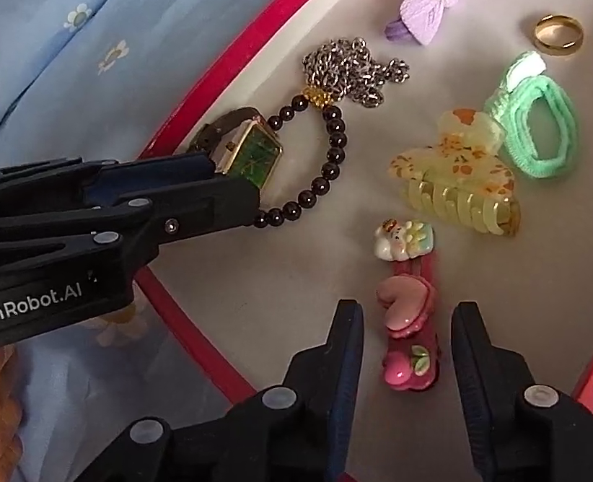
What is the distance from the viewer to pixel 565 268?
0.387 ft

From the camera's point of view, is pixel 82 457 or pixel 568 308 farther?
pixel 82 457

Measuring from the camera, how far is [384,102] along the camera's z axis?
18.5 cm

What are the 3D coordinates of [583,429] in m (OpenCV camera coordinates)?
(0.045, 0.033, 0.058)

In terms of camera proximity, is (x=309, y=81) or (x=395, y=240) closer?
(x=395, y=240)

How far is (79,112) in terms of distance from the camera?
394 millimetres

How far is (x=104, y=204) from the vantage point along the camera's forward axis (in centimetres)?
16.9

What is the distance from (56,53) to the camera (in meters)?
0.56

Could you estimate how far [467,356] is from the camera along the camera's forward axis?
0.282ft

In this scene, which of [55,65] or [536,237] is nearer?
[536,237]

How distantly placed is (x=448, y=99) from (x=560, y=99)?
0.05 metres

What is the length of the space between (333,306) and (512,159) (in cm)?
8.1

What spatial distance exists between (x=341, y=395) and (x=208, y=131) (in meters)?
0.17

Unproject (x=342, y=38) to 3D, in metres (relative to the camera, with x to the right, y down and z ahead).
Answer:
(0.021, -0.108, 0.220)

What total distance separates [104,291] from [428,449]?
0.10 meters

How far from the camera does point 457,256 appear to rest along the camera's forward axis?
139mm

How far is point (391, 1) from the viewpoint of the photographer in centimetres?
21.5

